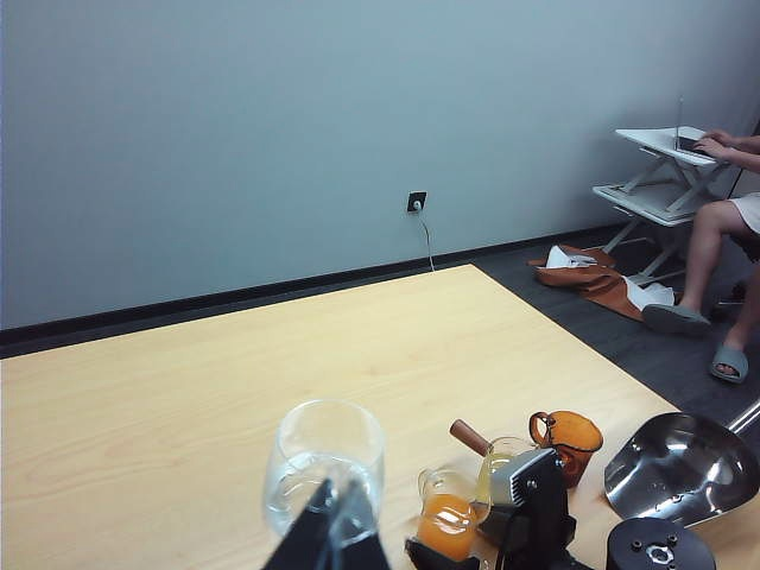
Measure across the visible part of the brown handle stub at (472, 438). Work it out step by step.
Physical size ≈ 4.4 cm
Opposite edges: (452, 424), (487, 449)
Size in pixels = √((487 - 452)² + (449 - 424)²) = 43 px
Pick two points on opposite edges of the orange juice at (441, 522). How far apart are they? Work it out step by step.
Physical size ≈ 4.9 cm
Opposite edges: (421, 516), (475, 534)
Size in pixels = √((475 - 421)² + (534 - 516)²) = 57 px
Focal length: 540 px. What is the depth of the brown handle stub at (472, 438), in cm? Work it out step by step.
Distance from the camera = focal length · physical size / size in pixels = 540 · 4.4 / 43 = 55.3 cm
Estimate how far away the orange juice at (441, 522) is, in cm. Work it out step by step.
Distance from the camera = focal length · physical size / size in pixels = 540 · 4.9 / 57 = 46.4 cm
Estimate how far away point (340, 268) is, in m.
2.429
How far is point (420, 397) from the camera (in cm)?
67.0
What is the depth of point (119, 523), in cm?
47.2
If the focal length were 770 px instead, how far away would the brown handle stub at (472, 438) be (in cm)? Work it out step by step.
Distance from the camera = focal length · physical size / size in pixels = 770 · 4.4 / 43 = 78.8 cm
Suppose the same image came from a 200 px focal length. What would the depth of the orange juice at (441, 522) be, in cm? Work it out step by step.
Distance from the camera = focal length · physical size / size in pixels = 200 · 4.9 / 57 = 17.2 cm
